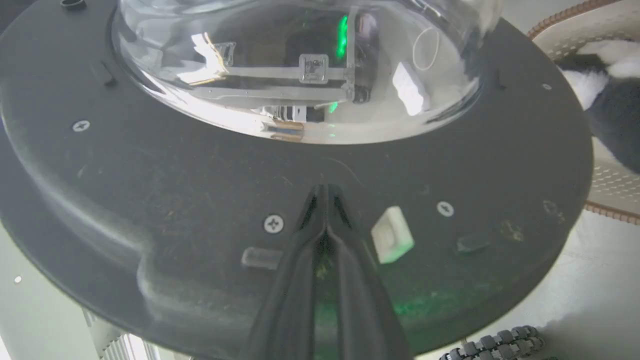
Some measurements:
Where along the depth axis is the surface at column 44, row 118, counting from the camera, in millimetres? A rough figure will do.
Maybe 126 millimetres.
